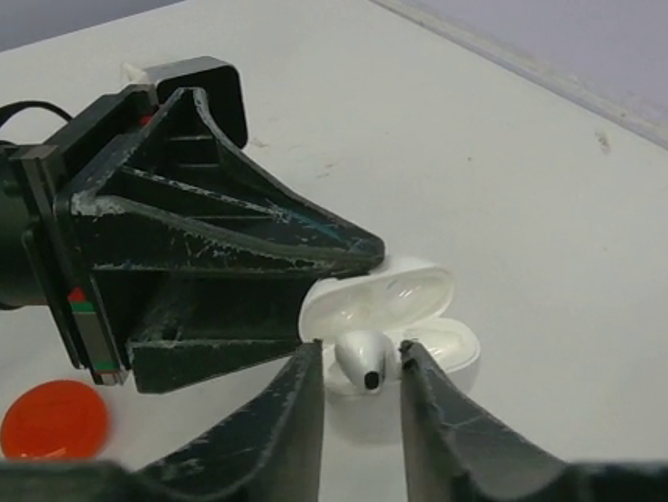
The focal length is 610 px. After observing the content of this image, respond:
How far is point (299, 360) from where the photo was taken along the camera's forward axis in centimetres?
12.7

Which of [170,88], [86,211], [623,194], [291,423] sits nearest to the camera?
[291,423]

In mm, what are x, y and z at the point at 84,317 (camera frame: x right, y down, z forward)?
(-70, 19, 175)

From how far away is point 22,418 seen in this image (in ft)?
0.973

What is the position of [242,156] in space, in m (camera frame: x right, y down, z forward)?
(-0.029, -0.030, 0.200)

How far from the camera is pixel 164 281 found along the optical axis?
7.55 inches

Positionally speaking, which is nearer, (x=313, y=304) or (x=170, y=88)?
(x=313, y=304)

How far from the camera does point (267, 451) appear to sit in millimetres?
81

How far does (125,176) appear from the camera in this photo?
0.577 ft

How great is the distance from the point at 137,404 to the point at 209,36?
423mm

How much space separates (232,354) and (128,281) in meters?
0.037

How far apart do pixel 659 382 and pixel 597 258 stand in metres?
0.102

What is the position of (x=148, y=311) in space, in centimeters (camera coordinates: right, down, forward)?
(-5.6, 1.8, 18.7)

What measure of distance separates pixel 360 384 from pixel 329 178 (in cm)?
32.5

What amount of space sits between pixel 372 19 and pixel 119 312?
564mm

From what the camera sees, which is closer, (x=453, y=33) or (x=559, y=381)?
(x=559, y=381)

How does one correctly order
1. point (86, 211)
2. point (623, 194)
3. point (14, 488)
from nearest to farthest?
point (14, 488), point (86, 211), point (623, 194)

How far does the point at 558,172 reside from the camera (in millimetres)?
478

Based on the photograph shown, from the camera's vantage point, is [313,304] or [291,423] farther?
[313,304]

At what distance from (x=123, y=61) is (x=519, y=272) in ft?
1.357

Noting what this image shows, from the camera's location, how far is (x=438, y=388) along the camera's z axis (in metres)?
0.107

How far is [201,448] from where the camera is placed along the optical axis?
0.084 meters

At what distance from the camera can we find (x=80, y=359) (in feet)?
0.603
